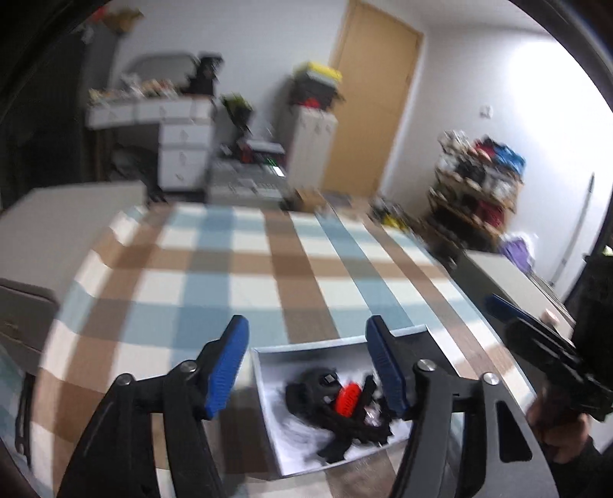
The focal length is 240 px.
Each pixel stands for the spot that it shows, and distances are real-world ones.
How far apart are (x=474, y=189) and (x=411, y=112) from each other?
1.289m

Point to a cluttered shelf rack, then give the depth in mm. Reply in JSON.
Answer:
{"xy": [475, 184], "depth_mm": 1163}

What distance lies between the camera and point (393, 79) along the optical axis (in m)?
1.707

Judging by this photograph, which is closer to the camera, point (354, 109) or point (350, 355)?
point (350, 355)

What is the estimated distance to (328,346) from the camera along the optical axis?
0.607 ft

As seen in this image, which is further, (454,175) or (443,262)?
(443,262)

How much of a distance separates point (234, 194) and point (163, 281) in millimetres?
1131

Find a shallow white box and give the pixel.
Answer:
(264, 387)

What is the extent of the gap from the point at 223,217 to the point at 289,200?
4.113 ft

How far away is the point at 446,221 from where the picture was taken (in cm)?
153.3

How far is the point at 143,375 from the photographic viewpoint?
165 mm

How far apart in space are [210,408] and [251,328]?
0.198 meters

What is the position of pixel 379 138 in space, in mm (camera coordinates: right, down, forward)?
(735, -1260, 2086)

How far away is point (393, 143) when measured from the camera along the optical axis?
2.158 m

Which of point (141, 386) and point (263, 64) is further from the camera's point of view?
point (263, 64)

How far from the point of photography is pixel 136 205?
1.227 feet

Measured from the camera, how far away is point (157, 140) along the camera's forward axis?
139.4 centimetres

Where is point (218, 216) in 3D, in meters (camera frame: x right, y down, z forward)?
(-0.183, -0.094, 0.457)

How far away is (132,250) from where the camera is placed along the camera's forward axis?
0.302 metres
